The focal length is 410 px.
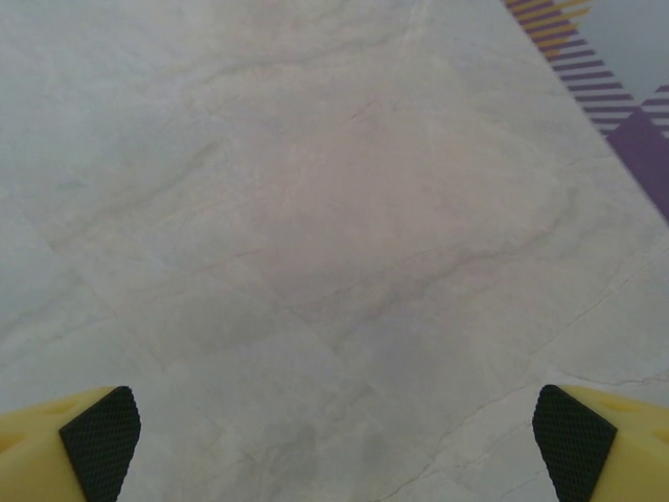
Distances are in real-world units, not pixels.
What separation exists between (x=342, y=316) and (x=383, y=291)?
2.4cm

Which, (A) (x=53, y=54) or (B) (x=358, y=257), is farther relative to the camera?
(A) (x=53, y=54)

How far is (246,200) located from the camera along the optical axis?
21.5cm

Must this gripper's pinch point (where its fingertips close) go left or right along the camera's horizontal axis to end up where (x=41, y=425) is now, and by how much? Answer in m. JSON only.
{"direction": "left", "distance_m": 0.052}

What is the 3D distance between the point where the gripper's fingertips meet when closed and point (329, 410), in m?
0.087

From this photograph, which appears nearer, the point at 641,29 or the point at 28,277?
the point at 28,277

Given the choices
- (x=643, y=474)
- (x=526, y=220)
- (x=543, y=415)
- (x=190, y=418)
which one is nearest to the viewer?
(x=643, y=474)

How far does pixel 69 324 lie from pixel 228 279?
0.070 metres

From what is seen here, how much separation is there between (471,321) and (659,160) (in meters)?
0.212

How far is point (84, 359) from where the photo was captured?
171mm

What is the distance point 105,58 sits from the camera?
0.804 feet

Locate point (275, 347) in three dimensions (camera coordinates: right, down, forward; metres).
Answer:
(-0.024, 0.042, 0.183)

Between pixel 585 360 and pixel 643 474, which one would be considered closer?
pixel 643 474

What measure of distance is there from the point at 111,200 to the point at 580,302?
9.68 inches

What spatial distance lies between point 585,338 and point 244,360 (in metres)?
0.167

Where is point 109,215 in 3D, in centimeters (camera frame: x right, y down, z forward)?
(-10.9, -1.8, 20.2)

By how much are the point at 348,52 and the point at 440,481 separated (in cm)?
25.3

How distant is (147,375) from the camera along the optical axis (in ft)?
0.562

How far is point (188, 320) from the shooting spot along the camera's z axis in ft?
0.603

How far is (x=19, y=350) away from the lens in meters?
0.170

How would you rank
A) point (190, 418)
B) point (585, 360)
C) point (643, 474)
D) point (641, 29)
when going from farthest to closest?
point (641, 29), point (585, 360), point (190, 418), point (643, 474)

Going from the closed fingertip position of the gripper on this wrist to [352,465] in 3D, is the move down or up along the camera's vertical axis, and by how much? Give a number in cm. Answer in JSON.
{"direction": "down", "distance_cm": 5.1}

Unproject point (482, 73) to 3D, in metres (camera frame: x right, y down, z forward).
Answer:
(0.105, -0.123, 0.281)

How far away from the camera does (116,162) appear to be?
21.6 cm

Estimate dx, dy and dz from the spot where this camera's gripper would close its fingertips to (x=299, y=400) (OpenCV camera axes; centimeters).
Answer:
(-1.4, 2.8, 8.2)

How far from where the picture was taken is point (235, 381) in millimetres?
175

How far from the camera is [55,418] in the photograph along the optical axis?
0.074 m
